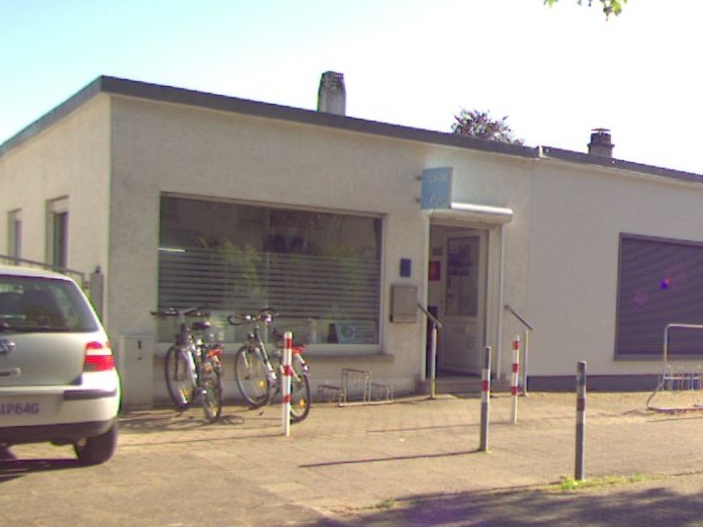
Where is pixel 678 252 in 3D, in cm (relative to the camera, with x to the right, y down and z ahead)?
(539, -21, 1567)

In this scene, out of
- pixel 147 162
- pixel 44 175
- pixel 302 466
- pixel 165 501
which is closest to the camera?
pixel 165 501

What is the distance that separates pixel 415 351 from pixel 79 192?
175 inches

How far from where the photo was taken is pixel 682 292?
1578 centimetres

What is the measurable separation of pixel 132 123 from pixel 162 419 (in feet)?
10.7

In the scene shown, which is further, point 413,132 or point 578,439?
point 413,132

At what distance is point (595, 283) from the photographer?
14.7 m

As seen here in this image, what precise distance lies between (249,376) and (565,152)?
5631 mm

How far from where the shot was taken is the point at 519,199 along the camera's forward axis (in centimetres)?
1403

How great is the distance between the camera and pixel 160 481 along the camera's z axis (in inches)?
288

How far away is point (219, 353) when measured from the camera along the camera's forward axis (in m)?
10.2

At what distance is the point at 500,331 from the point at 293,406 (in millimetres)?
3748

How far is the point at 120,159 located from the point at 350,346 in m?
3.53

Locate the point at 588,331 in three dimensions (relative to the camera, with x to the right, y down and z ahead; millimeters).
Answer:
(3606, 978, 14626)

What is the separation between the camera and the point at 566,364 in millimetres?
14437

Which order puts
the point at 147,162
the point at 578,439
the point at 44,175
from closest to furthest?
the point at 578,439 < the point at 147,162 < the point at 44,175

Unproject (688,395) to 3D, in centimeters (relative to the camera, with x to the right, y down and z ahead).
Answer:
(496, 186, 1385)

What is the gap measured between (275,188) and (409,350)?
2.69 metres

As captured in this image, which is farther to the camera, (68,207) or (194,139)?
(68,207)

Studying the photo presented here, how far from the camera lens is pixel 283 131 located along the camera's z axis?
40.7 ft

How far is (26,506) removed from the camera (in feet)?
20.9

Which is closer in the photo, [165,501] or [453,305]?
[165,501]

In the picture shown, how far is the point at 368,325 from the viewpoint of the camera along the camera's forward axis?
43.6 ft
